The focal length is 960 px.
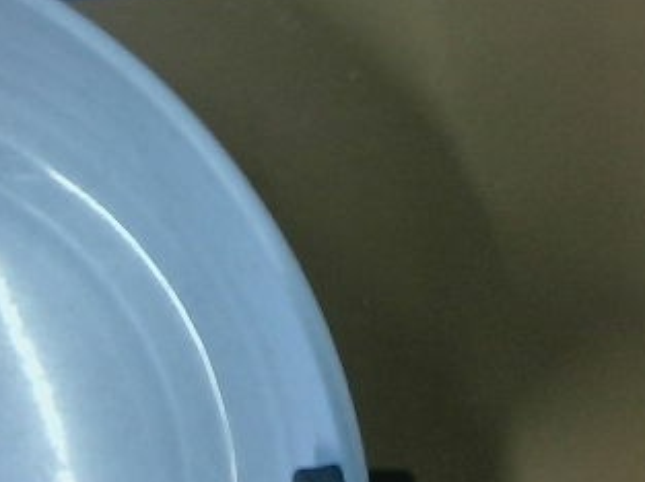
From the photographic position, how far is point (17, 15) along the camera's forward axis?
15.6 cm

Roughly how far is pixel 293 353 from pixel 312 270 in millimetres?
18

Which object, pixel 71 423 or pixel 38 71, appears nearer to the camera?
pixel 38 71

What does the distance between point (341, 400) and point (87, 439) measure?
57 mm

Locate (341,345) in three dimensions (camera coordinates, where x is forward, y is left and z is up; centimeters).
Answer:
(17.5, -0.3, -1.9)

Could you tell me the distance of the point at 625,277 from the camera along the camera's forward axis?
0.549ft

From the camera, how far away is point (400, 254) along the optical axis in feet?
0.56

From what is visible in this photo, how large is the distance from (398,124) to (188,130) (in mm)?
37

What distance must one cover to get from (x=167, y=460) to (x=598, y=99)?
100mm

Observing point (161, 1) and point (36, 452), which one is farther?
point (36, 452)

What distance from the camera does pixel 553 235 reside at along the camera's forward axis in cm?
16.7

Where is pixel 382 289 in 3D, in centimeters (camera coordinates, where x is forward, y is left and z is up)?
(17.1, -1.1, -0.9)

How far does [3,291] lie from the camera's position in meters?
0.18

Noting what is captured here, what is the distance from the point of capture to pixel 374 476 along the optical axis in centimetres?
15.5

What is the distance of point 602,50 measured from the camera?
0.520 feet

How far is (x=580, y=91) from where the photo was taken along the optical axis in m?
0.16

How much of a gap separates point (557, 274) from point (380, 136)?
0.04 meters

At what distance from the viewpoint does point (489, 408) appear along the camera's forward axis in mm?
175

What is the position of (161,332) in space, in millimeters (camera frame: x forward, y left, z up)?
(175, 29, -17)

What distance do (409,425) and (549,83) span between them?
0.216ft

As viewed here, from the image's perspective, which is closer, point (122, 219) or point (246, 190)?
point (246, 190)
